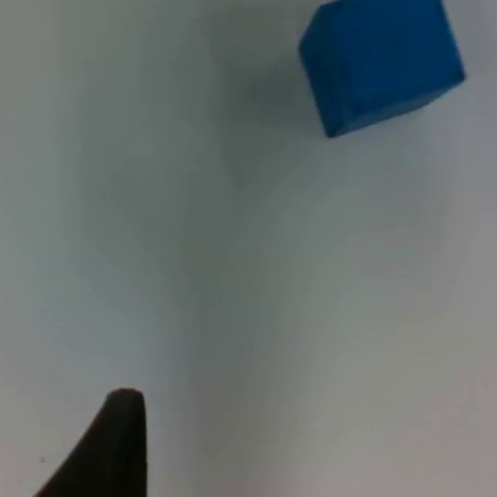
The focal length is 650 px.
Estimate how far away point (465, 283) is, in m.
0.323
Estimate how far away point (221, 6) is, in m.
0.327
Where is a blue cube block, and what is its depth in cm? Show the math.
Location: (382, 57)
Edge pixels: (308, 77), (452, 29)
Apparent size = √((452 - 308)² + (77 - 29)²) = 152 px
Physical size ≈ 6.5 cm
Distance from the camera = focal length · physical size / apparent size = 650 · 6.5 / 152 = 27.8 cm
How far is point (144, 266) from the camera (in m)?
0.325
